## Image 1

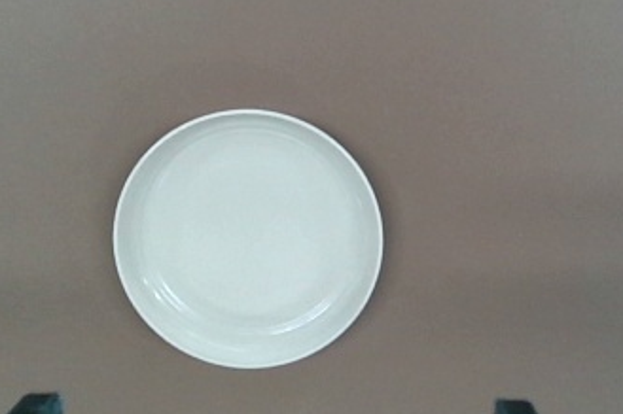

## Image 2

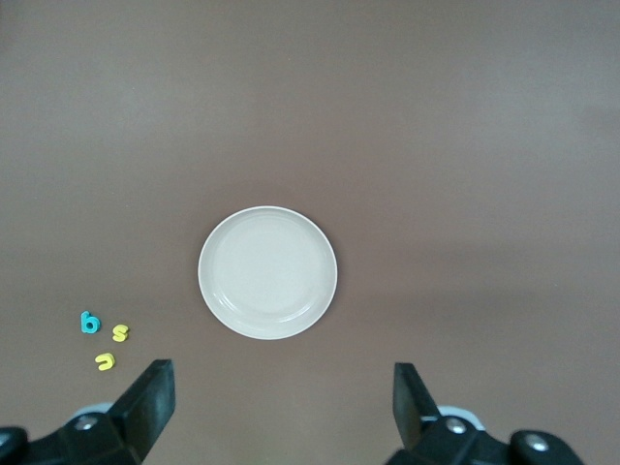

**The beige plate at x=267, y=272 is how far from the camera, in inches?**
The depth is 21.9 in.

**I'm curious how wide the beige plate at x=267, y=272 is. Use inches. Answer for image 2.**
About 7.8 in.

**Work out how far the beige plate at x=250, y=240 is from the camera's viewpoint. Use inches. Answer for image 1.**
22.1 in or so.

